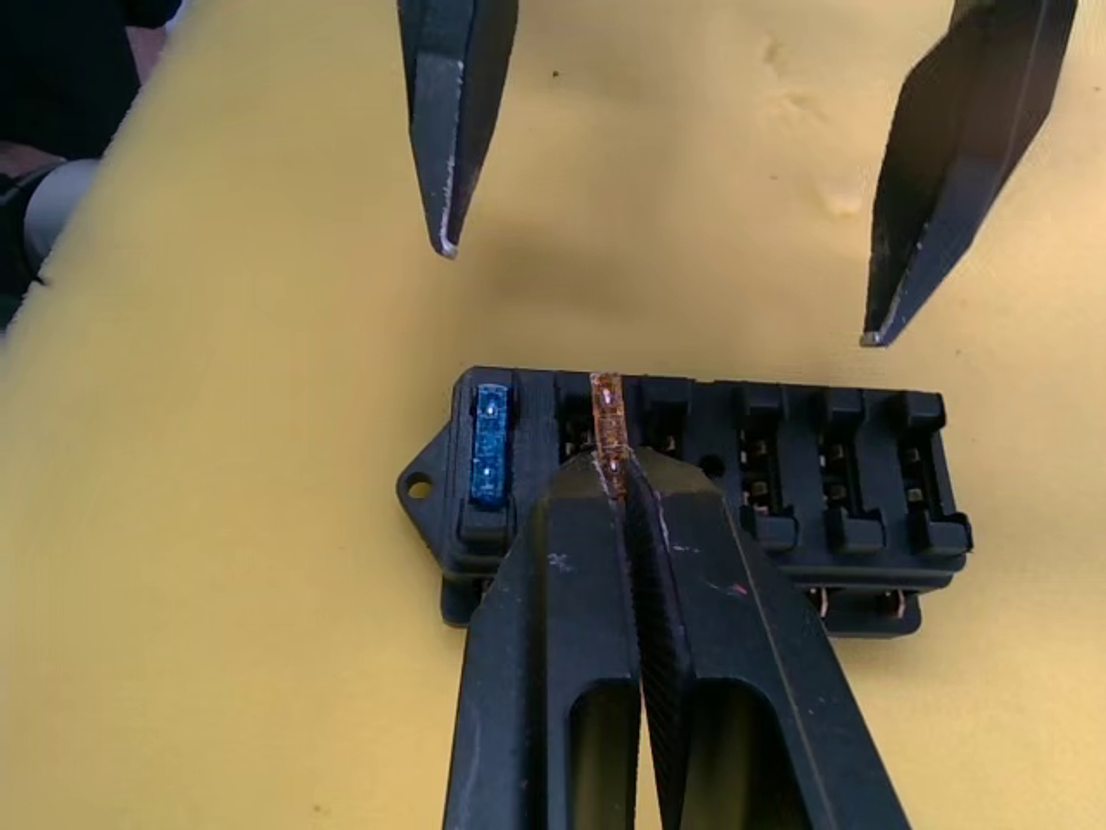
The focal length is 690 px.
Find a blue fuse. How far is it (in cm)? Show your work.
Position in the image: (489, 436)
Edge pixels: (487, 507), (492, 384)
Apparent span = sqrt((492 - 487)^2 + (507 - 384)^2) = 123 px
True span: about 2.2 cm
Distance = focal length * true span / apparent span = 690 * 2.2 / 123 = 12.3 cm
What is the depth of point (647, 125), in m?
0.184
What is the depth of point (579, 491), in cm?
8.0
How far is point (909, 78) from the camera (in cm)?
11.8
